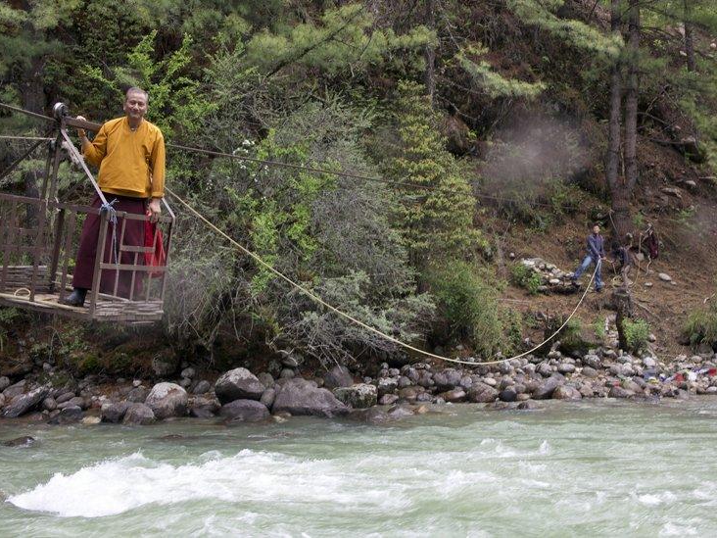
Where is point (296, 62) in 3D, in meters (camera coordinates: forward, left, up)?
(13.69, 0.96, 3.18)

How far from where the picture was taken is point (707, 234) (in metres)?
19.2

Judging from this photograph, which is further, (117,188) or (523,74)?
(523,74)

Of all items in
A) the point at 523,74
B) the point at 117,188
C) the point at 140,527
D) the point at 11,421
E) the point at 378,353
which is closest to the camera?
the point at 140,527

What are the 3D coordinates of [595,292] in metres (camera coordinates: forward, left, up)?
(16.58, -4.47, -0.44)

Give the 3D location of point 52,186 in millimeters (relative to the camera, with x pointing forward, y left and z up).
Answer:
(6993, 2378, 640)

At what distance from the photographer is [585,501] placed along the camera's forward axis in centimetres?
669

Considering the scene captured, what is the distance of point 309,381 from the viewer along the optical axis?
1256 centimetres

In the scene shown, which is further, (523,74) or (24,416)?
(523,74)

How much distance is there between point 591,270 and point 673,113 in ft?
19.7

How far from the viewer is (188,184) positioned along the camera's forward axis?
12612mm

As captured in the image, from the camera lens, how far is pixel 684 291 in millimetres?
17183

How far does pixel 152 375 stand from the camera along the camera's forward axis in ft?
43.1

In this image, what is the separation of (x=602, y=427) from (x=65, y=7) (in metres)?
9.34

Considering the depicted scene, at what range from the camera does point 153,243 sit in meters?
7.64

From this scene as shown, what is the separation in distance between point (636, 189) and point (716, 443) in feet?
39.0

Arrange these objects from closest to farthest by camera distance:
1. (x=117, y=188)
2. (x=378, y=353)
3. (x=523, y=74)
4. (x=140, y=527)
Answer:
(x=140, y=527) < (x=117, y=188) < (x=378, y=353) < (x=523, y=74)

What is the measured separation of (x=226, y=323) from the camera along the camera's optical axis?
12896 mm

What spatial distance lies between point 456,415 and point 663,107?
12978 millimetres

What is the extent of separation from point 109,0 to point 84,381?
5.80m

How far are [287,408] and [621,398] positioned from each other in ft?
15.6

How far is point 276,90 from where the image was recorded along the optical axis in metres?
13.7

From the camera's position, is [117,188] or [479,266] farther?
[479,266]
